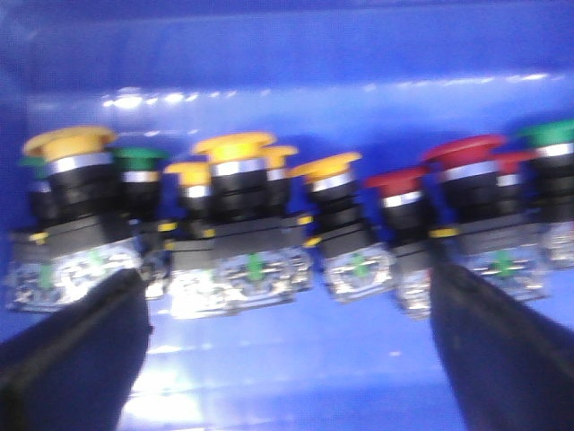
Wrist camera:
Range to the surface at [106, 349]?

85 millimetres.

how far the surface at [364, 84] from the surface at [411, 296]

122 millimetres.

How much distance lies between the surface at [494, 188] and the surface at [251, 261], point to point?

116 millimetres.

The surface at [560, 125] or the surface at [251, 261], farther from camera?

The surface at [560, 125].

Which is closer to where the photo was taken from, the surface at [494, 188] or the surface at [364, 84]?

The surface at [494, 188].

